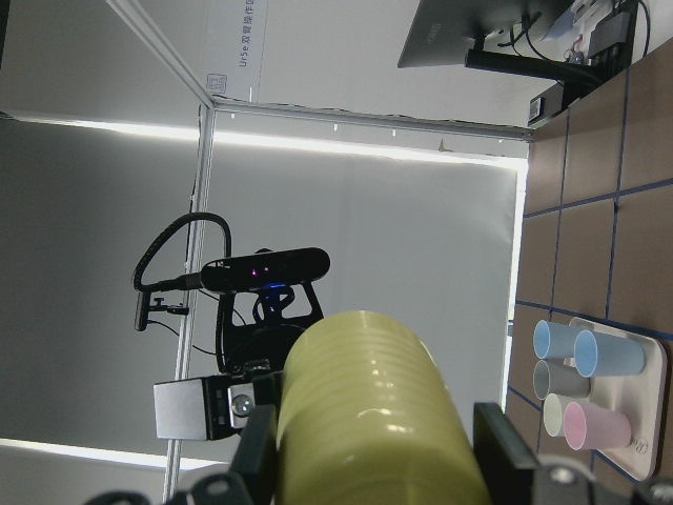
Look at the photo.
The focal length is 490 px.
side shift to align with the bright yellow IKEA cup: 0.4 cm to the left
